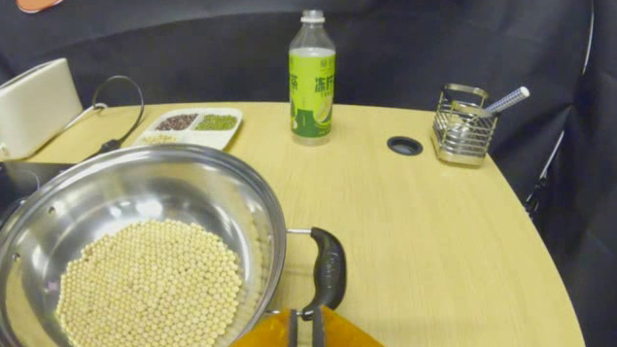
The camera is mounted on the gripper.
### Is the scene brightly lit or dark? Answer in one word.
Bright

### Given the steel pot seen at (136, 208) and the green bottle seen at (311, 81), return the one closer to the camera.
the steel pot

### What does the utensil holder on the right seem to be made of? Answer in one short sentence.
It seems to be made of shiny metal.

### Using depth, how far is pixel (89, 13) from pixel (65, 286)?
roughly 754 millimeters

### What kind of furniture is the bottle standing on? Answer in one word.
Table

### What's the 3D distance the wooden table seen at (456, 271) to the green bottle seen at (311, 81)?
roughly 310 millimeters

